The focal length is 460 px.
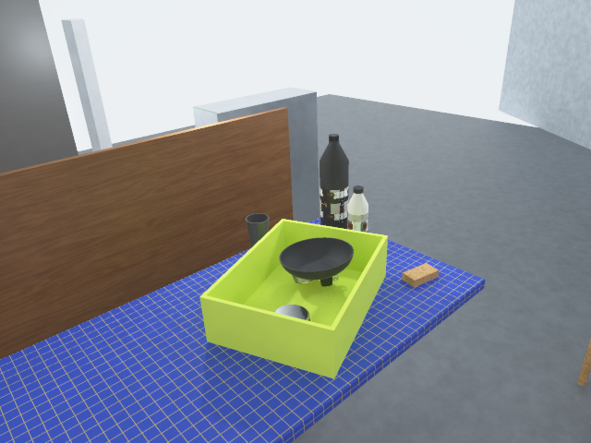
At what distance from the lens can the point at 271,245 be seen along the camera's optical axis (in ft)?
4.08

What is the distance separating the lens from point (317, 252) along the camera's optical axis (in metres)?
1.19

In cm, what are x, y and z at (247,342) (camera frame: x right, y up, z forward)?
(-10.0, -25.5, 97.6)

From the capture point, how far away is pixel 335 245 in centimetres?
117.3

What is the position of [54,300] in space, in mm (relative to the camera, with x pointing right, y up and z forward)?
(-646, -212, 1246)

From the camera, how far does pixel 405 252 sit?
134.3cm

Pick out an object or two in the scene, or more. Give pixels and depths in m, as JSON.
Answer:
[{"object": "bowl", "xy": [317, 257], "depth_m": 1.176}, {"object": "bottle", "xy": [333, 185], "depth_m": 1.376}, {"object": "box", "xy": [420, 275], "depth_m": 1.192}]

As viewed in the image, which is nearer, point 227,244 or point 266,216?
point 266,216

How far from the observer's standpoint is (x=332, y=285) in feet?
3.94

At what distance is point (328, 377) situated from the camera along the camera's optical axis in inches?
36.20

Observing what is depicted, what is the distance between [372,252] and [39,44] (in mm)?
1503

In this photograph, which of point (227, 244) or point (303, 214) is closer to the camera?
point (227, 244)

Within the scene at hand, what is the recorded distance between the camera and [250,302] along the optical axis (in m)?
1.15

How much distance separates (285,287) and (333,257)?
5.95 inches

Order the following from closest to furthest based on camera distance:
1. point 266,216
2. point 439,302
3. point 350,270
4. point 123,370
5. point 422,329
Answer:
point 123,370
point 422,329
point 439,302
point 350,270
point 266,216

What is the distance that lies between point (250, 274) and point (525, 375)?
4.461 feet

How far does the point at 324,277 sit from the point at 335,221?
1.329 feet

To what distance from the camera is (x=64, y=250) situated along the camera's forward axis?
1.22 meters
